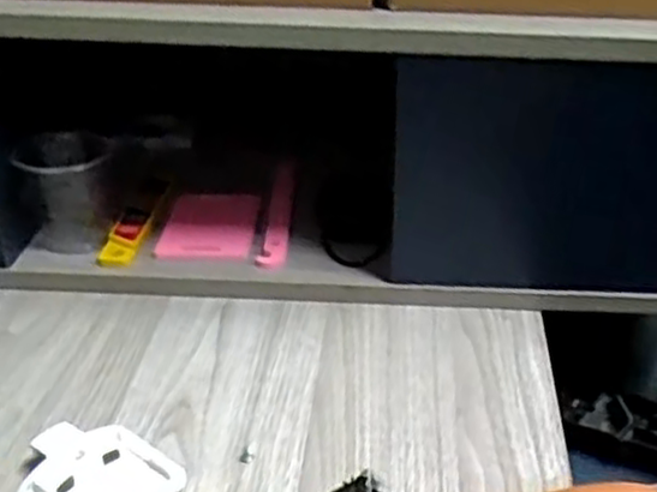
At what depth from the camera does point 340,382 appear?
21.35 inches

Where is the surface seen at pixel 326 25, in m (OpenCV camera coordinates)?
(-0.001, -0.133, 0.524)

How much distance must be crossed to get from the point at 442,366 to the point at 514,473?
97mm

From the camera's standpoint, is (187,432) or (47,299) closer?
(187,432)

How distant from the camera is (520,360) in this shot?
21.76 inches

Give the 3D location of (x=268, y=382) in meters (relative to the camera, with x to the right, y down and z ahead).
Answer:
(-0.037, 0.085, 0.543)

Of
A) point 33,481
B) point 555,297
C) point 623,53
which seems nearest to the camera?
point 33,481

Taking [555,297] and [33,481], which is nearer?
[33,481]

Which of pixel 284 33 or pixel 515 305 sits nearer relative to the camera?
pixel 284 33

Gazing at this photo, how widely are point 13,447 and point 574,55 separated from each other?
1.296ft

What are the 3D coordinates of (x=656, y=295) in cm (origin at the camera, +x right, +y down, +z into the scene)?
(23.0, 3.5, 58.4)

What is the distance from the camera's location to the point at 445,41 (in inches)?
20.27

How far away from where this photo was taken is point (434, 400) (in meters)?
0.52

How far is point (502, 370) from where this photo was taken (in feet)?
1.79

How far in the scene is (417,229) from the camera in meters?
0.61

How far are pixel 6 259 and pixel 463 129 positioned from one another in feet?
1.09

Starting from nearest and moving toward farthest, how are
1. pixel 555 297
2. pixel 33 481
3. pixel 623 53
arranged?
pixel 33 481
pixel 623 53
pixel 555 297

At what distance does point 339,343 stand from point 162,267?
151mm

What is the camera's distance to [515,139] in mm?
555

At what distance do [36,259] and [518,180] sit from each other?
34.9 cm

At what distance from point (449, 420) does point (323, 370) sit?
90 millimetres

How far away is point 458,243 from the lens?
608 millimetres

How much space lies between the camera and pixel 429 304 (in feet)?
2.00
